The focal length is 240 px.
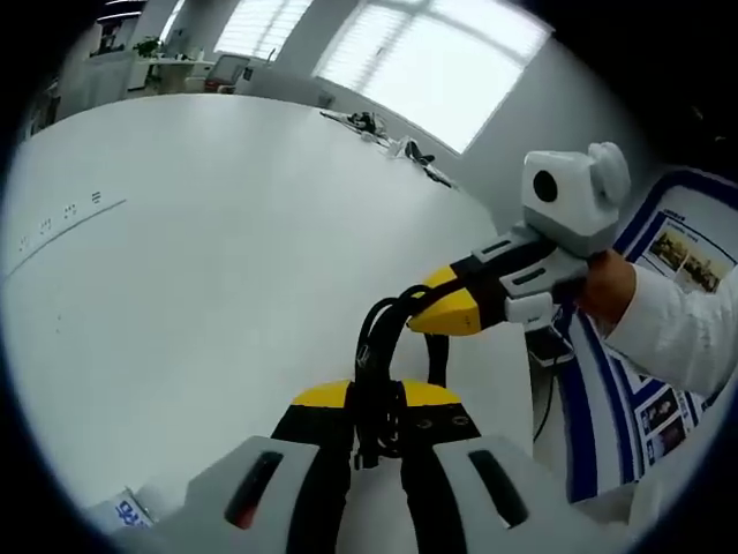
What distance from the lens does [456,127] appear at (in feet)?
5.61

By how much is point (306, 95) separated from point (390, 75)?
1070mm

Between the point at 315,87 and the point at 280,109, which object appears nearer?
the point at 280,109

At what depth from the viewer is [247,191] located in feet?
0.89

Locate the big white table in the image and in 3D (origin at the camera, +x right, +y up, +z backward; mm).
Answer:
[208, 254], at (-151, 18, -180)

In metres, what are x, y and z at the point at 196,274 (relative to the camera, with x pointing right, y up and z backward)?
(-0.149, 0.000, -0.161)

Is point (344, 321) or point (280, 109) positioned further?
point (280, 109)

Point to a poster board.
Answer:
(616, 417)

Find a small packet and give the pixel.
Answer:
(133,508)

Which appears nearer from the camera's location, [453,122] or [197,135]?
[197,135]

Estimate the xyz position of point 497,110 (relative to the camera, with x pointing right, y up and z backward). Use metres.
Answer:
(0.994, 1.348, -1.475)

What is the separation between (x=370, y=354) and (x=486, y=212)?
1347 millimetres

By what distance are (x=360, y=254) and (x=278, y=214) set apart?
0.12 meters

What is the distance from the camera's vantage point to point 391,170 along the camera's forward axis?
2.399 feet

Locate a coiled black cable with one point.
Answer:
[375, 335]

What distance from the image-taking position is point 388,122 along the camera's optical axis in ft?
6.10

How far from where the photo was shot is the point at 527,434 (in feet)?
0.72

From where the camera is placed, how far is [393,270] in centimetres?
31.8

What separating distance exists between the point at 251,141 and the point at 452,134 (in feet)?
6.16

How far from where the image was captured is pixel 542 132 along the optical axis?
1398mm

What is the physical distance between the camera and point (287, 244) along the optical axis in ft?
0.81
